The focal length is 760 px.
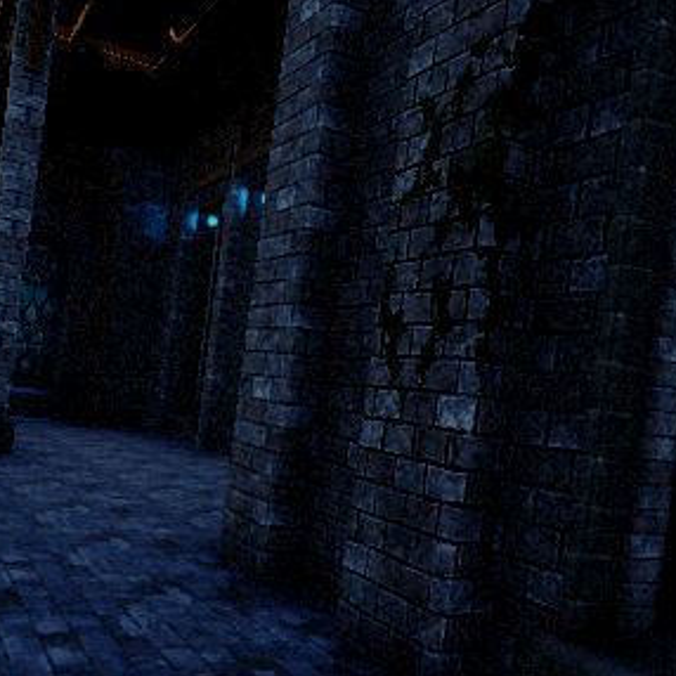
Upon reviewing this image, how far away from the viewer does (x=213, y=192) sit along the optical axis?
1789 cm

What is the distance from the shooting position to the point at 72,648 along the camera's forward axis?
3.66 meters

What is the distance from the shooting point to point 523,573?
366 cm

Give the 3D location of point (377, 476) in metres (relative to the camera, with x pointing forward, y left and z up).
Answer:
(4.36, -0.22, -0.82)

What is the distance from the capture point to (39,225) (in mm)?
18208

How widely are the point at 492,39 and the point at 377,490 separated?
250cm

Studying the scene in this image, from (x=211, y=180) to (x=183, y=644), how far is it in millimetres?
14468

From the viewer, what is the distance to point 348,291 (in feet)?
18.2

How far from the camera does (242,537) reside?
5792 millimetres

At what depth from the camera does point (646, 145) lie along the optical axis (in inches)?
127

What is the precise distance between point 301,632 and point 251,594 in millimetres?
788

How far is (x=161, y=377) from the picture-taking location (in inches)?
728

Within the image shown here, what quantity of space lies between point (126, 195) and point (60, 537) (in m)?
14.8

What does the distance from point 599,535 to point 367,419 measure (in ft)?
5.70

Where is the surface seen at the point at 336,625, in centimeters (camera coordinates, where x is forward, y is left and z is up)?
(447, 1, -177)

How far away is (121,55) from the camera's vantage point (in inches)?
721

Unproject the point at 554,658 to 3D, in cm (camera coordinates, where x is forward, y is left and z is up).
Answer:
(303, -89, -133)

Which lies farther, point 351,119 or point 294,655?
point 351,119

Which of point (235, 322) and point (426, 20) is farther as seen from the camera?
point (235, 322)

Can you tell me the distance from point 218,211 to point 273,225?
12.0m

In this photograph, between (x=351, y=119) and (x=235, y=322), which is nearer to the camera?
(x=351, y=119)

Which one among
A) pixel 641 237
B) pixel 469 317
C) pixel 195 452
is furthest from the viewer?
pixel 195 452

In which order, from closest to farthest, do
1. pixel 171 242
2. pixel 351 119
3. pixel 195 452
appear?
pixel 351 119
pixel 195 452
pixel 171 242
